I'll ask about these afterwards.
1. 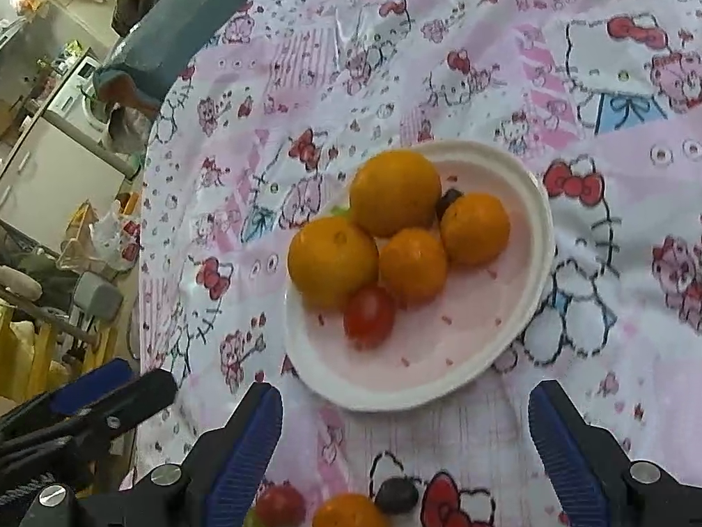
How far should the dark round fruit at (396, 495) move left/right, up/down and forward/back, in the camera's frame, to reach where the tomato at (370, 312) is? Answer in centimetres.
left 1.7 centimetres, up 9.8 centimetres and forward 5.5 centimetres
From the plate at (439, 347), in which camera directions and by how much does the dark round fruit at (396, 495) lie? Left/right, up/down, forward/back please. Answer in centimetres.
left 2.6 centimetres, down 7.8 centimetres and back 4.0 centimetres
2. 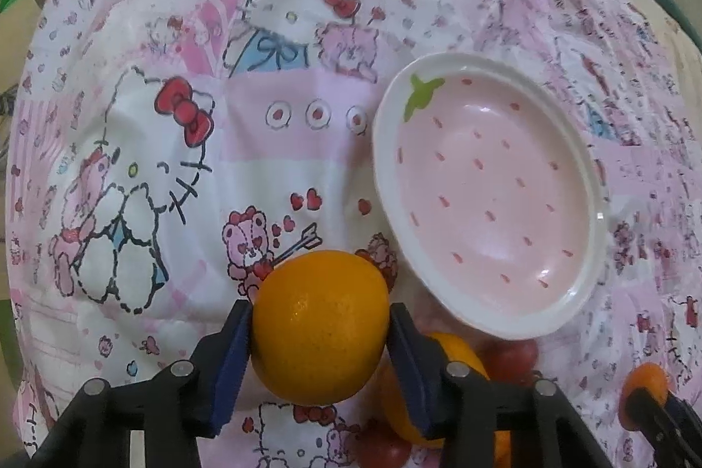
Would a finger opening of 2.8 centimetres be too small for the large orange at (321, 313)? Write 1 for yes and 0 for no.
1
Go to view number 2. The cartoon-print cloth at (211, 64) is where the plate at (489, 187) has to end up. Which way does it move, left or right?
left
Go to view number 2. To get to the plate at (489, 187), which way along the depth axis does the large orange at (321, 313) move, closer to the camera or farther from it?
farther
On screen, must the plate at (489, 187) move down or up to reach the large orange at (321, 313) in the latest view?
down
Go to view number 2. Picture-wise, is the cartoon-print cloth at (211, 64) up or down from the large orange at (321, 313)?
up
